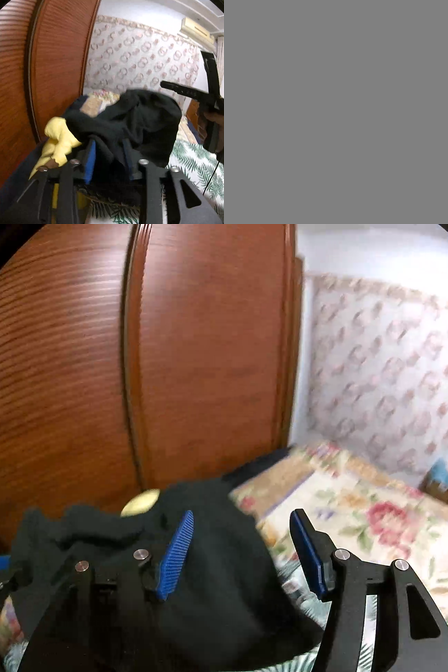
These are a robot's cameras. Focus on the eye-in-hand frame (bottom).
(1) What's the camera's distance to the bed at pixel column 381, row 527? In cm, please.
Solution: Close to 64.5cm.
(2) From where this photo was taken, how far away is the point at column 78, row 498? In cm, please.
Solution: Estimated at 61.1cm.
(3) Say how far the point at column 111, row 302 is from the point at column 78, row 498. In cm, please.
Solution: They're about 62.9cm apart.
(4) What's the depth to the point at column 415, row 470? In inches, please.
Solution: Around 47.1in.
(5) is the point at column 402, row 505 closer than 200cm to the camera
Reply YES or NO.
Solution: YES
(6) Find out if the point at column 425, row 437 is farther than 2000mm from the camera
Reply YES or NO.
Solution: NO
